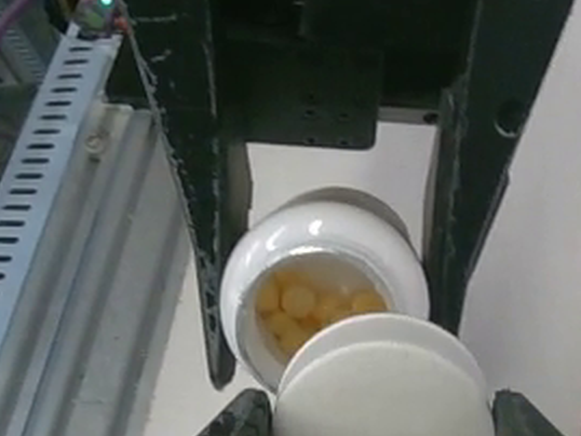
| the spot at pixel x=193, y=20 z-depth (centimetres) | 19 |
| camera range to the spot at pixel x=24, y=240 (centimetres) | 49 |
| depth reading for the spot at pixel x=532, y=33 (centimetres) | 18 |
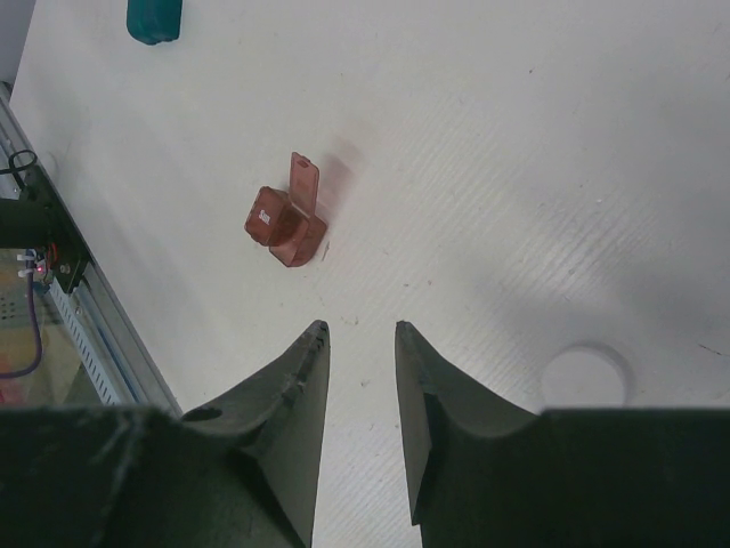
| the spot at pixel x=327, y=236 z-depth (centimetres) | 32 |
| camera range to the spot at pixel x=651, y=288 (centimetres) | 21 |
| depth reading for the spot at pixel x=643, y=59 (centimetres) | 21 |
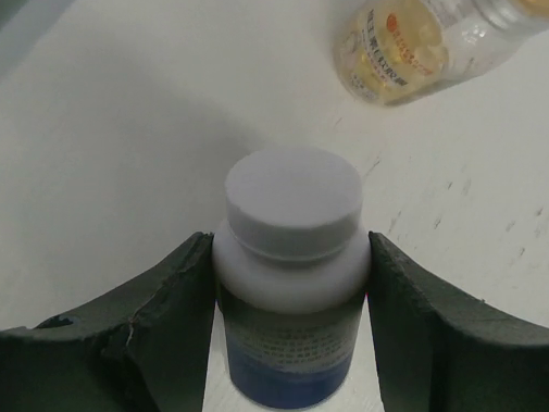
| the spot at pixel x=469, y=204 z-depth (centimetres) | 22 |
| camera range to the spot at pixel x=234, y=253 (centimetres) | 11 |
| depth reading for the spot at pixel x=47, y=252 (centimetres) | 16 |
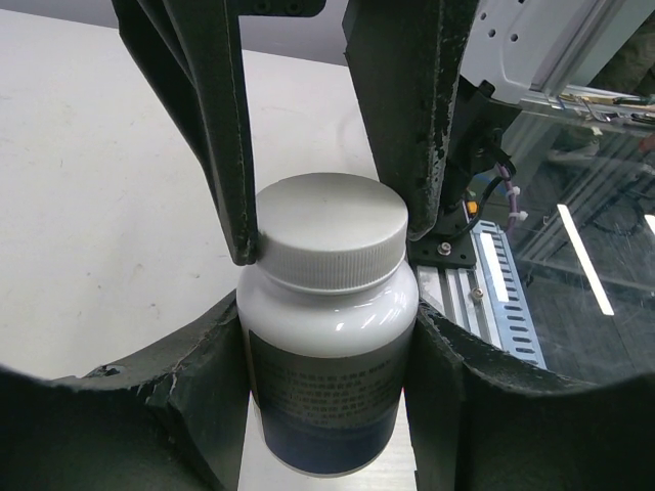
| the spot at pixel x=16, y=307 z-depth (centimetres) | 31 |
| camera range to the spot at pixel x=440, y=241 (centimetres) | 42 |
| depth reading for the spot at pixel x=423, y=38 (centimetres) | 9 |
